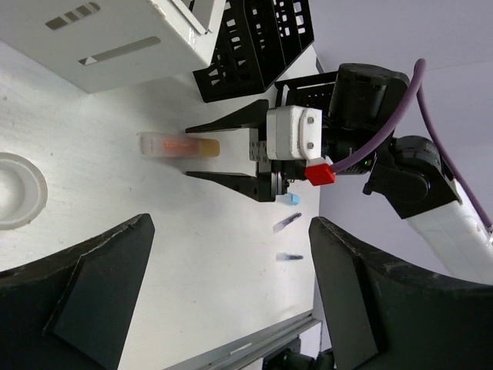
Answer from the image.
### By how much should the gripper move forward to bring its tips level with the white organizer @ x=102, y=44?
Still 108 mm.

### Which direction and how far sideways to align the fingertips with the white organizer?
83 mm to the left, approximately.

